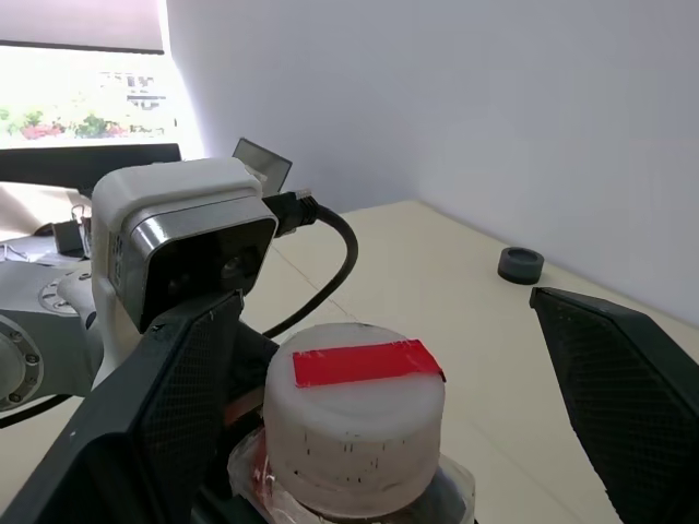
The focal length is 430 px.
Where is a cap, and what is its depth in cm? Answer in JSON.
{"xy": [356, 408], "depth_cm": 8.2}
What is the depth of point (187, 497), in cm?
7.0
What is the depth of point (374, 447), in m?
0.078
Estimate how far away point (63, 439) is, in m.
0.055
